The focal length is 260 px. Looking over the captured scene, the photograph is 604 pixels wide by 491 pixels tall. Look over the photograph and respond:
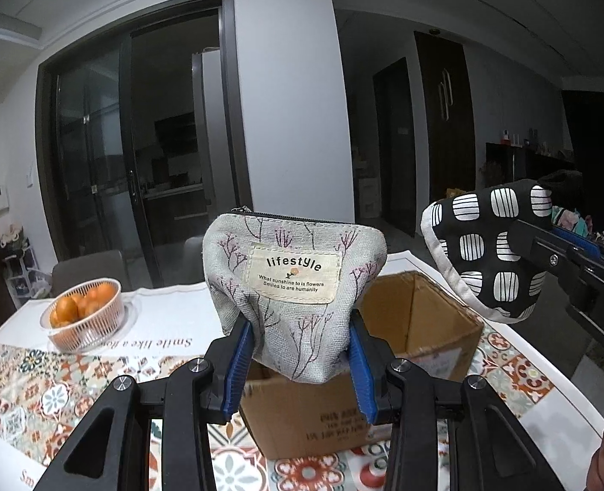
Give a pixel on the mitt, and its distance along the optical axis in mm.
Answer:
(490, 254), 115 mm

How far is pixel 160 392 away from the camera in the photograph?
0.063 metres

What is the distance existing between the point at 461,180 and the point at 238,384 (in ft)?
9.618

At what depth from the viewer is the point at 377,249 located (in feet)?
0.416

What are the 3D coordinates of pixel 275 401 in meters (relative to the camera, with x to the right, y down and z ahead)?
(-0.020, 0.120, 0.178)

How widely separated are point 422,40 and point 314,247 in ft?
9.543

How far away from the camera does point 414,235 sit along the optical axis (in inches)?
111.01

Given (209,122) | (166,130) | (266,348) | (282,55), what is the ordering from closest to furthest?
1. (266,348)
2. (282,55)
3. (209,122)
4. (166,130)

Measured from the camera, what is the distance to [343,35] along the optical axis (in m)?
2.116

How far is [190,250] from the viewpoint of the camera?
2.322ft

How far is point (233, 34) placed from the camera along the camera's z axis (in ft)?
3.566

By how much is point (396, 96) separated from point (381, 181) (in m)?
1.233

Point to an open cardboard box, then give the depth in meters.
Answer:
(422,326), 0.312 meters

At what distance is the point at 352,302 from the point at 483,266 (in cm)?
7.8

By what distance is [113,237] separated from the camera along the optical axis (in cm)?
145.6

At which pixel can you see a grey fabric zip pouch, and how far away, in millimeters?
(296, 284), 120 millimeters

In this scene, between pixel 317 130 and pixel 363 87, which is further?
pixel 363 87

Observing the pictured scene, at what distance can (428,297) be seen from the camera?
292 millimetres

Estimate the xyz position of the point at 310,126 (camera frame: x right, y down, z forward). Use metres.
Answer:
(0.048, -0.649, 1.333)

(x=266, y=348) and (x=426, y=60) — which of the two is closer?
(x=266, y=348)

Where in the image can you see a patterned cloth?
(24, 382)
